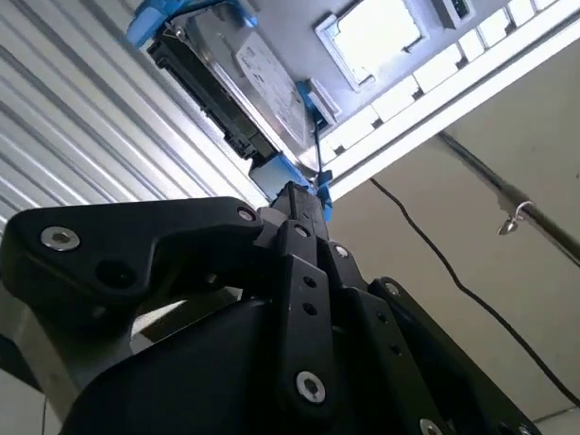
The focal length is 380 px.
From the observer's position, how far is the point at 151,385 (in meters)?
0.060

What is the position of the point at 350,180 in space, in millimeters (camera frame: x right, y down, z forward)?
(56, -34, 344)

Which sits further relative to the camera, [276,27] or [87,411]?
[276,27]

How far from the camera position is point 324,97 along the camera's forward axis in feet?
0.969

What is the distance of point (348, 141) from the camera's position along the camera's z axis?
1.076 feet

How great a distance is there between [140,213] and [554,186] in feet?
4.836

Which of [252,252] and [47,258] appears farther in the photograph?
[252,252]

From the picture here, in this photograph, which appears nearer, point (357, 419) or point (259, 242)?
point (357, 419)

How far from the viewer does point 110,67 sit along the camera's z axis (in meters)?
0.293

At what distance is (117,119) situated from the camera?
31.5 centimetres

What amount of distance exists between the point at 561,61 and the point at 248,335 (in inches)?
50.92

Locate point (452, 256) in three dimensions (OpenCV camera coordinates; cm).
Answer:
(62.3, 14.8, 143.2)

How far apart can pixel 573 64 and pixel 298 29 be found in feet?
3.684

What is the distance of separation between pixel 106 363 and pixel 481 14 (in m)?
0.310

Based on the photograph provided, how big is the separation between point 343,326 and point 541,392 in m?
2.313

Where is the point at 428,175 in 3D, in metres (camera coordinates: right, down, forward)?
(0.453, -0.139, 1.229)

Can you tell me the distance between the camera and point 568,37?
28.2 centimetres

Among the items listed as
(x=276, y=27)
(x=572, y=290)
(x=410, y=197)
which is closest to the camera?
(x=276, y=27)

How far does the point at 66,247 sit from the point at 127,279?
12 mm

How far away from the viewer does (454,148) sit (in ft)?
2.232

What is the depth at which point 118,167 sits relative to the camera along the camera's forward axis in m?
0.339

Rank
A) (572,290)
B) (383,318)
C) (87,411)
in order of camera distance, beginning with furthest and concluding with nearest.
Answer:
(572,290), (383,318), (87,411)

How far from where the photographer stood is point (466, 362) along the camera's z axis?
0.094m
